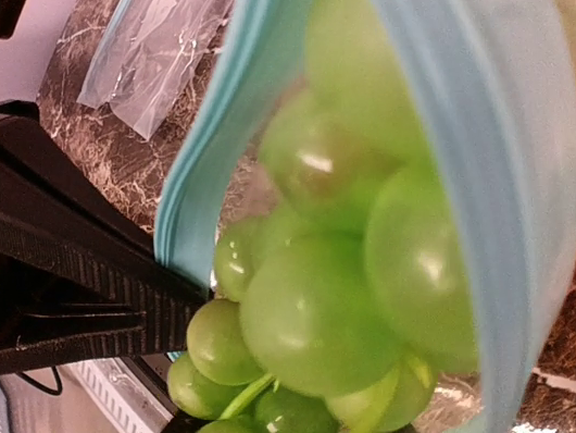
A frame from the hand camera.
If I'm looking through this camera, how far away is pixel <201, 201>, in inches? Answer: 3.1
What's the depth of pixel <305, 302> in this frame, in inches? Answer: 2.1
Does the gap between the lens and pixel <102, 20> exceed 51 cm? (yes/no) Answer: No.
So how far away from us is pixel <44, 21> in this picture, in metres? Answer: 0.416
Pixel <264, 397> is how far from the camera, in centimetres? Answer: 7.1
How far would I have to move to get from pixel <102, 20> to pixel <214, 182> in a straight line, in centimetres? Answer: 41.2
